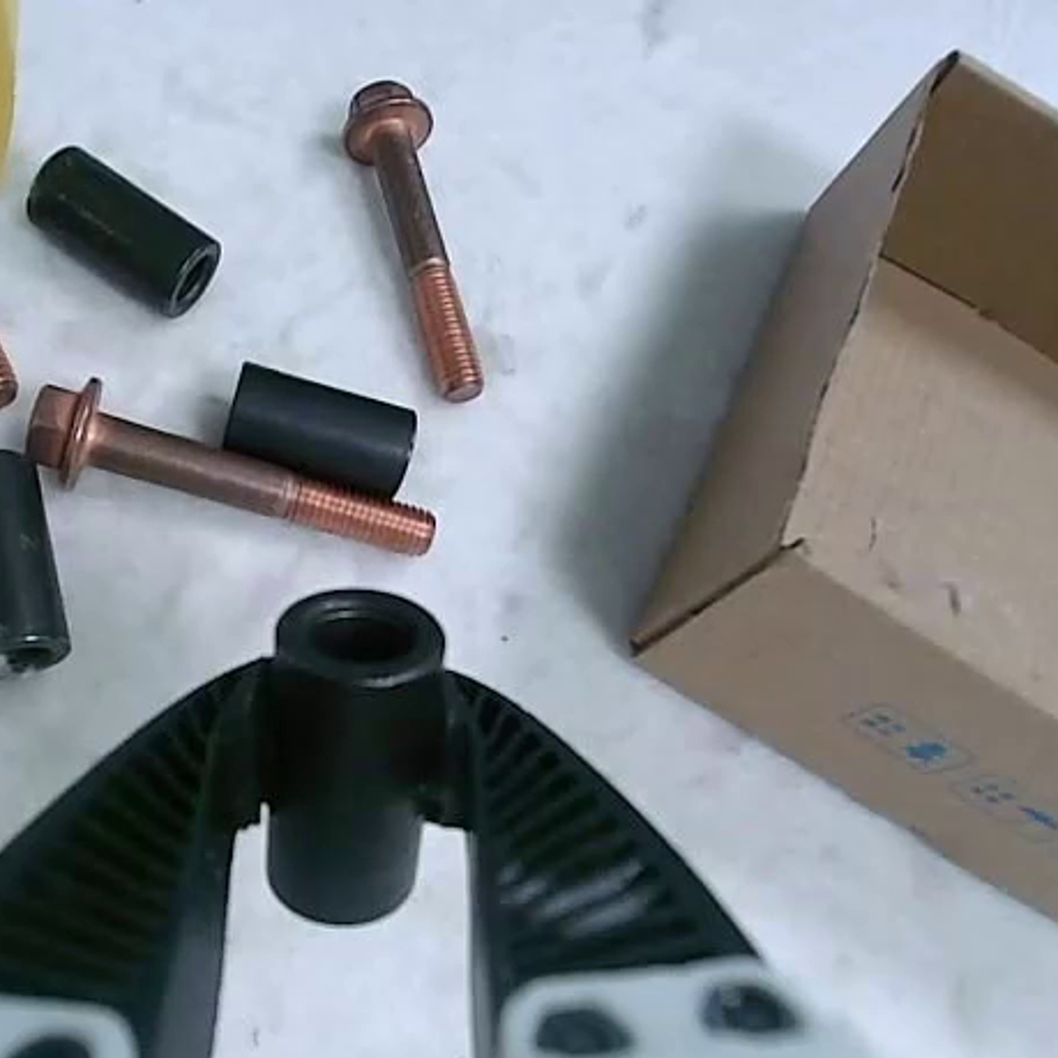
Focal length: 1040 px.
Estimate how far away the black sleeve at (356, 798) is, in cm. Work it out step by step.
Real size ~ 4.2 cm
Edges: (356, 591), (356, 925)
Apparent size = 925 - 591 = 334 px
Distance = focal length * real size / apparent size = 1040 * 4.2 / 334 = 13.1 cm
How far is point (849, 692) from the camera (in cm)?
17.0
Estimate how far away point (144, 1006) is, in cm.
7.9
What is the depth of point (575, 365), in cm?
22.3
